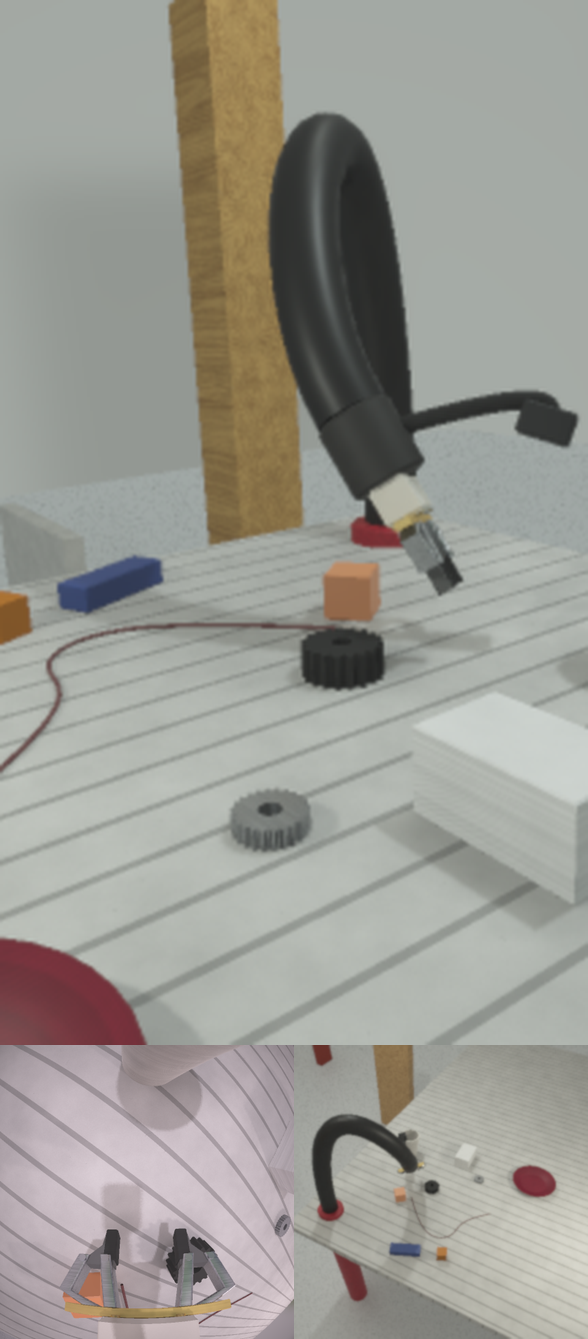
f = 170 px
how far to the gear at pixel column 281, row 1224 from the fingertips
[A] 6.5 inches [B] 9.7 inches
[B] 9.7 inches
